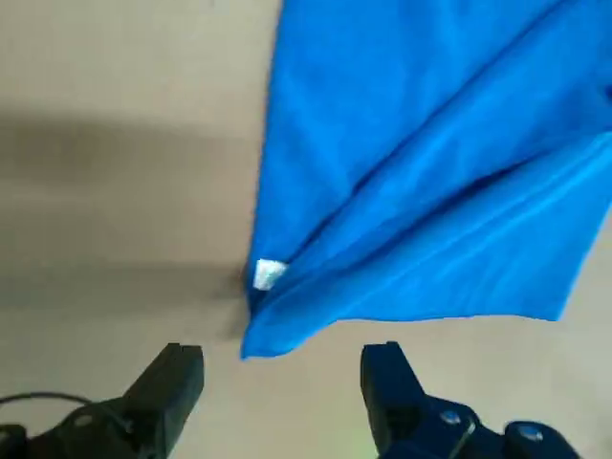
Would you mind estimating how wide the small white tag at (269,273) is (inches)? 0.8
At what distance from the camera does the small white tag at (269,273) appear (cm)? 26.7
